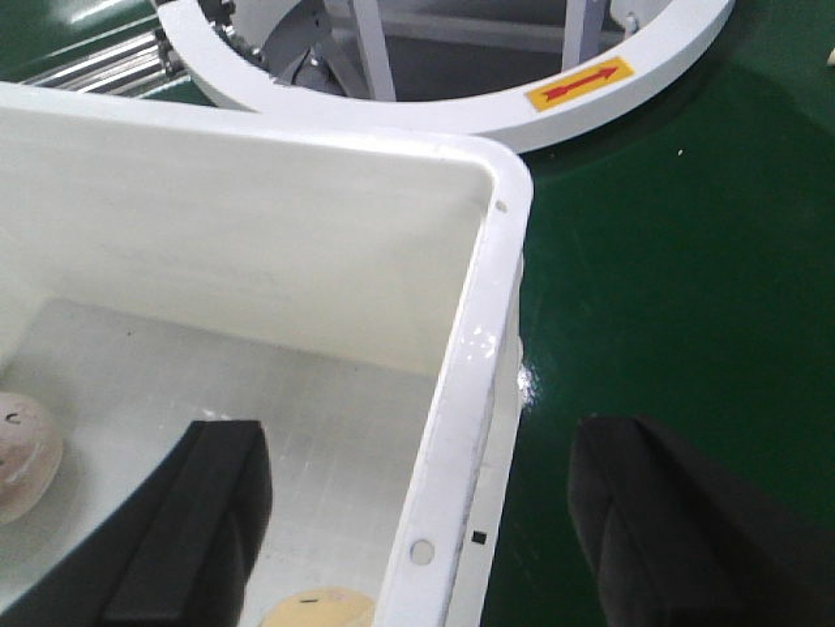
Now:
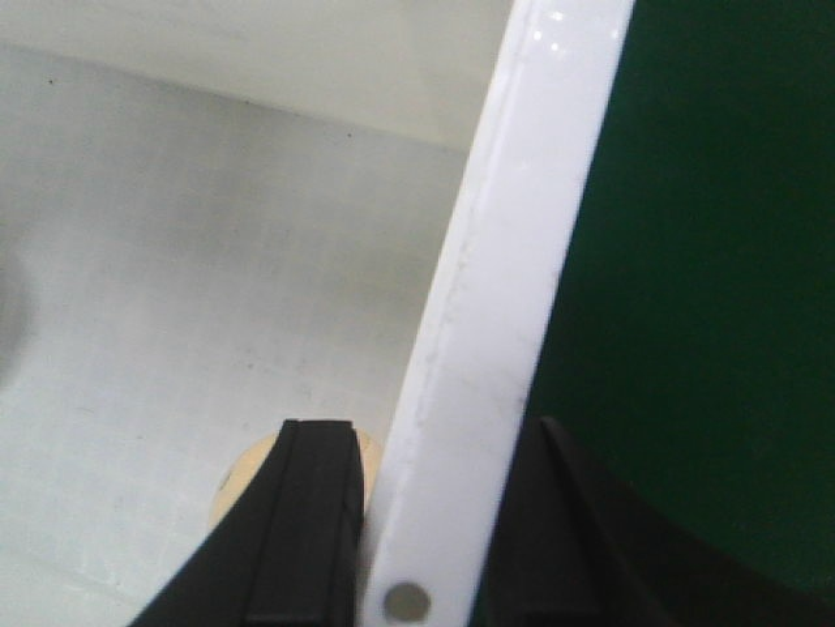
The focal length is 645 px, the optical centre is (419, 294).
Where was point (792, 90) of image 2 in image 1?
[707, 343]
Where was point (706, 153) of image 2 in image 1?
[642, 397]
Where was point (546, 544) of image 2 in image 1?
on the gripper
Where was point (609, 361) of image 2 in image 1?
[576, 597]
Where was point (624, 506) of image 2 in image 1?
on the gripper
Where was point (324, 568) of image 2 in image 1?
on the gripper
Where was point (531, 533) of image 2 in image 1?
on the gripper
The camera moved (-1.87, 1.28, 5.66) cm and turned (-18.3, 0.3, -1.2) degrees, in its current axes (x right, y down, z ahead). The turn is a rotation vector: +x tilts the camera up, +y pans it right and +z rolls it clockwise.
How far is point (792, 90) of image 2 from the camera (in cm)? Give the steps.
In image 1: (707, 343)
Lens distortion: small
With the camera's turn undone = (707, 343) rotated by (18.3, -0.3, 1.2) degrees = (711, 140)
Parallax in x = 711 - 792 = -81 px
Pixels from centre = 711 - 419 = 292 px
Depth = (focal length · move right - pixels from centre · move ahead) / parallax = (645 · (-1.87) - 292 · 5.66) / (-81) = (-1206.15 - 1652.72) / (-81) = -2858.87 / (-81) = 35.3 cm
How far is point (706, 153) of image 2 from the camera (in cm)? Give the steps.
In image 1: (642, 397)
Lens distortion: small
With the camera's turn undone = (642, 397) rotated by (18.3, -0.3, 1.2) degrees = (638, 194)
Parallax in x = 638 - 706 = -68 px
Pixels from centre = 638 - 419 = 219 px
Depth = (focal length · move right - pixels from centre · move ahead) / parallax = (645 · (-1.87) - 219 · 5.66) / (-68) = (-1206.15 - 1239.54) / (-68) = -2445.69 / (-68) = 36.0 cm
